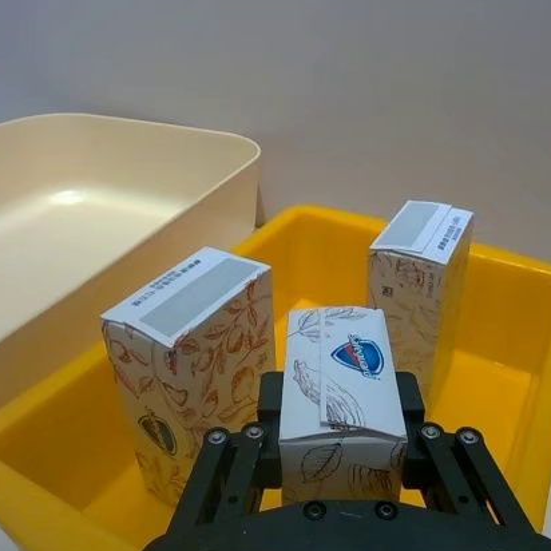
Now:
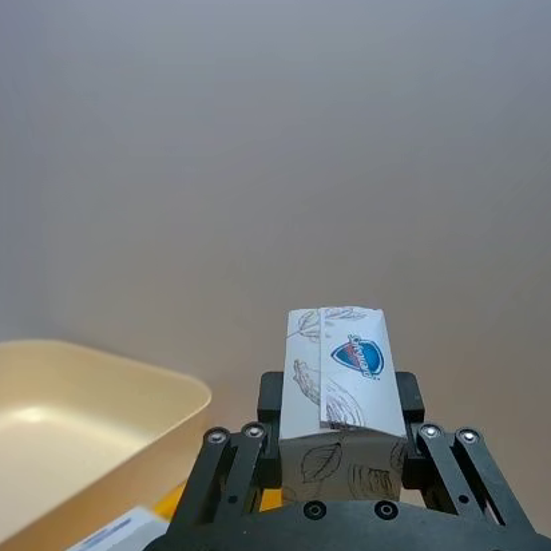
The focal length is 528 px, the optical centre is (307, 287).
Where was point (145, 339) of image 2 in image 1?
[171, 95]
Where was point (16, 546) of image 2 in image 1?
[75, 304]
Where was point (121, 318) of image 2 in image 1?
[139, 74]
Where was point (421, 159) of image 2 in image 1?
out of view
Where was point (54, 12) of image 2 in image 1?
out of view
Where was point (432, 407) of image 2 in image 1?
[529, 127]
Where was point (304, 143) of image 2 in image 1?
out of view
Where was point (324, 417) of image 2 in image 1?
moved
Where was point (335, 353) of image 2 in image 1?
moved
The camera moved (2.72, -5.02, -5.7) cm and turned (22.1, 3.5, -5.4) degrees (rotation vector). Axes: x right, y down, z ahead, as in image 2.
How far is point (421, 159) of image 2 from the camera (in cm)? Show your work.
Same point in image 1: out of view, so can't triangulate
Depth by eye ≈ 40.1 cm
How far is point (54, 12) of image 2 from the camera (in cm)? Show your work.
Same point in image 1: out of view, so can't triangulate
Depth by eye ≈ 53.7 cm
